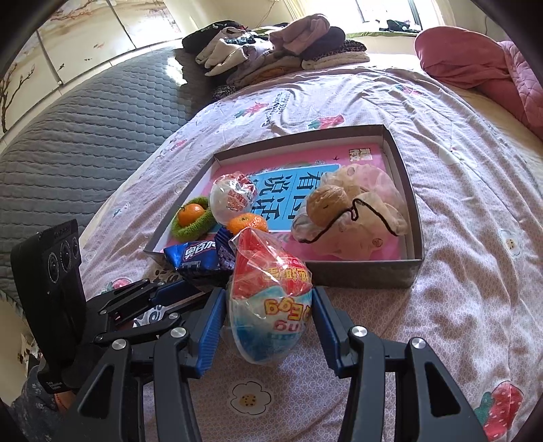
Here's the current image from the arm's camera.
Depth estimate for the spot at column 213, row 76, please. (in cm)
102.1 cm.
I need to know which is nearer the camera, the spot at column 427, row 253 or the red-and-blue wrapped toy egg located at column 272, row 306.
The red-and-blue wrapped toy egg located at column 272, row 306.
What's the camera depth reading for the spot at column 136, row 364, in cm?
6.0 cm.
